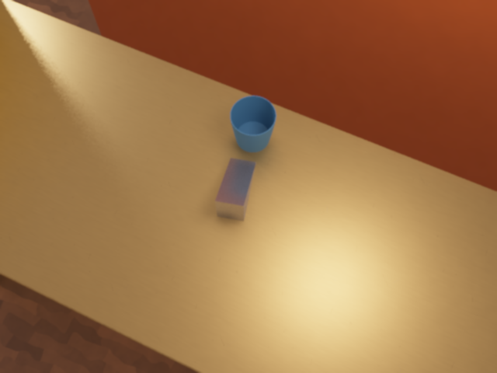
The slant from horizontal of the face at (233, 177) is 31°.
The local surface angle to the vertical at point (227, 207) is 1°.
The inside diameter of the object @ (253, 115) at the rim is 87 millimetres.
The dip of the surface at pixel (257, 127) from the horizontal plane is 0°.
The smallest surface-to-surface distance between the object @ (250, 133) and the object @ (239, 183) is 20 millimetres.
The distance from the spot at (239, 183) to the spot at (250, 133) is 138 millimetres.
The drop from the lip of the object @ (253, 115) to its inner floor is 81 millimetres.
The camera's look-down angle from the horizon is 66°.
